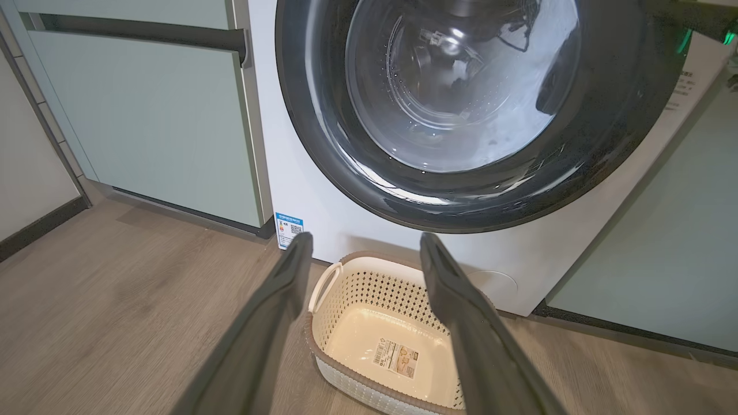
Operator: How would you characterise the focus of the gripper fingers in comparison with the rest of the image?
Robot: The gripper fingers appear blurred, whereas the background is comparatively sharp.
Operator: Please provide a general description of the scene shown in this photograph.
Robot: A white front-loading appliance with a large round door stands between pale green cabinets on a wood-look floor. A perforated, cream-coloured basket rests on the floor in front of it. Two dark gripper fingers extend into view from the bottom edge.
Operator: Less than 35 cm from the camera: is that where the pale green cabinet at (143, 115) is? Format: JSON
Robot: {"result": false}
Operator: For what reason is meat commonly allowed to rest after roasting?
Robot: Resting allows the juices to redistribute, so that the meat remains moist when it is carved.
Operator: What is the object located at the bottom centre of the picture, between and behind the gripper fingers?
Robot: It is a cream-coloured plastic basket with perforated sides.
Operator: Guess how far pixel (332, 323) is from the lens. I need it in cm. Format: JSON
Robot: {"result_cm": 55.2}
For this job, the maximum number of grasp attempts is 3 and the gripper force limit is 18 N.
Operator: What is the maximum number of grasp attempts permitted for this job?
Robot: 3 attempts
